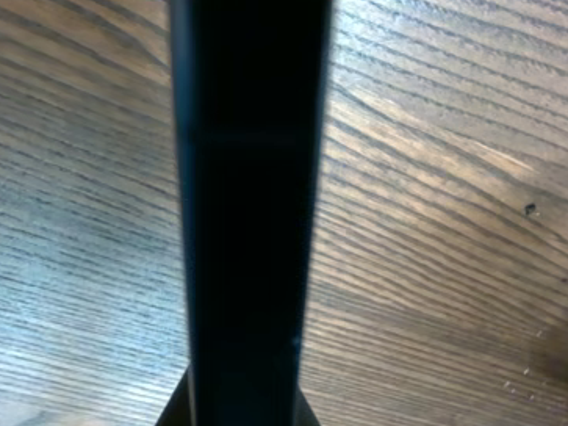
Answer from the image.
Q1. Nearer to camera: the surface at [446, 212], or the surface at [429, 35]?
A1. surface at [429, 35]

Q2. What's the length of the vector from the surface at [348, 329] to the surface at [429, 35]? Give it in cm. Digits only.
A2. 11.8

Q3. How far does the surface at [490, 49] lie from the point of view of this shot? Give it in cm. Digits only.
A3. 17.7

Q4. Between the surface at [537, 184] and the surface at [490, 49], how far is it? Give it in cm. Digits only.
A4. 6.0

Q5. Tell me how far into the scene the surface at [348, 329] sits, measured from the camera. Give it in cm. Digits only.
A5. 21.6

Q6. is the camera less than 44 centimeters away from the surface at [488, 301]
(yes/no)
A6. Yes.

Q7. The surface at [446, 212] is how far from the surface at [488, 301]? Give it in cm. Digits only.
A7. 5.3

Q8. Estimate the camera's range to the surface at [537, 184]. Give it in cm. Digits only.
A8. 20.6

